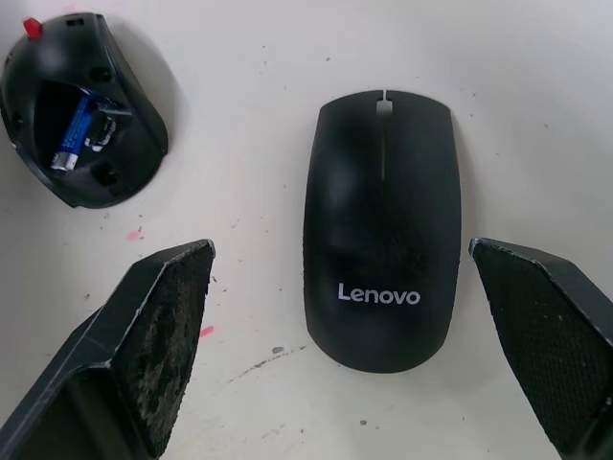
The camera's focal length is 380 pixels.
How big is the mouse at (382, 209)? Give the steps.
Physical span ≈ 11.0 cm
Edges: (377, 372), (387, 90)
Apparent span = sqrt((387 - 377)^2 + (372 - 90)^2) = 282 px
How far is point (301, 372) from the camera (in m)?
0.141
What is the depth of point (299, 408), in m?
0.138
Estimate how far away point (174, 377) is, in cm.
7.3
